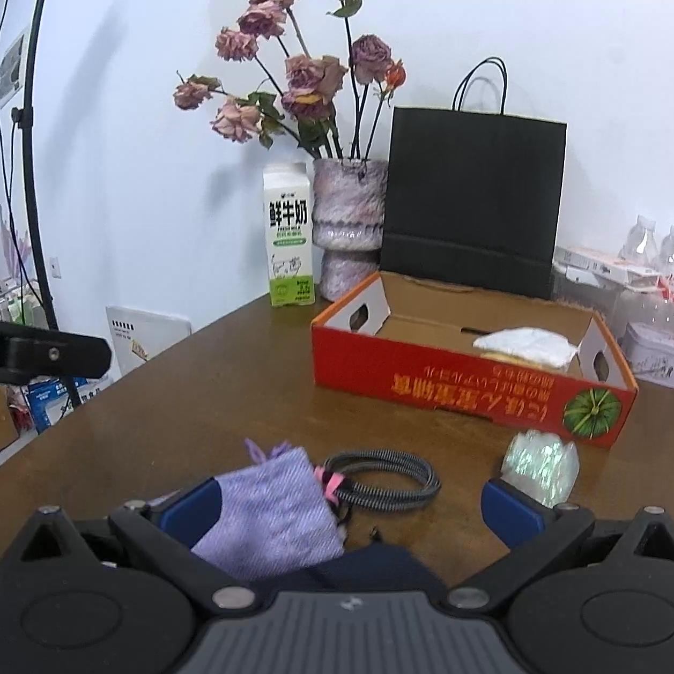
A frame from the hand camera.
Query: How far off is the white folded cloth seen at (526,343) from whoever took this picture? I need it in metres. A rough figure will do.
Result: Around 0.39 m.
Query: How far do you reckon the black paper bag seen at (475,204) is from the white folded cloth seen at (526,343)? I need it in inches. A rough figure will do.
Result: Looks like 9 in.
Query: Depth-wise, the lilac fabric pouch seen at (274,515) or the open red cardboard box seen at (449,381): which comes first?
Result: The lilac fabric pouch, it seems.
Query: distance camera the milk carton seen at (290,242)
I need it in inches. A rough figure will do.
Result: Around 23 in.
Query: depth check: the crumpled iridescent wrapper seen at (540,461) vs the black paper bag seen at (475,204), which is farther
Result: Looks like the black paper bag.
